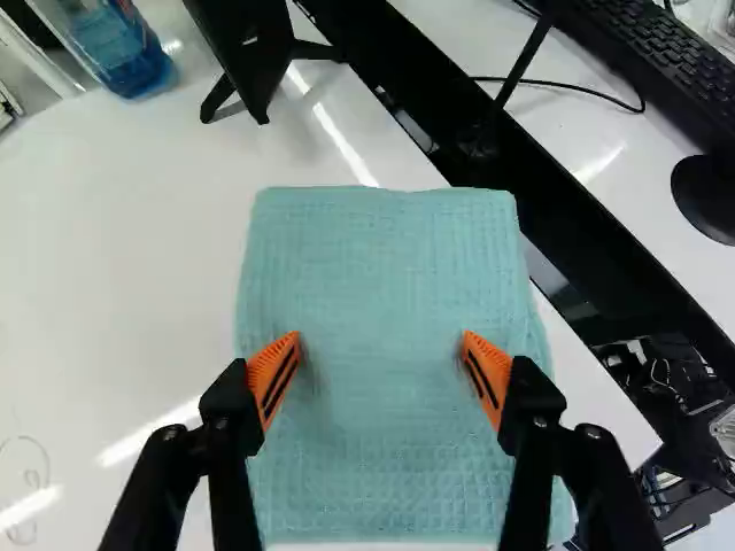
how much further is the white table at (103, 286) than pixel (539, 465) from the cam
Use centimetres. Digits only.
11.7
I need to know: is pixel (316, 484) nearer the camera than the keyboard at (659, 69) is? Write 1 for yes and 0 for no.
1
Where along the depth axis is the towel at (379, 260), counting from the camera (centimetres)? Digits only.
20.5
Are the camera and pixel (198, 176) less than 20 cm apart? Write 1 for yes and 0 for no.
0
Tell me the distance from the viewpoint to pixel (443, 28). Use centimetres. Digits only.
28.8
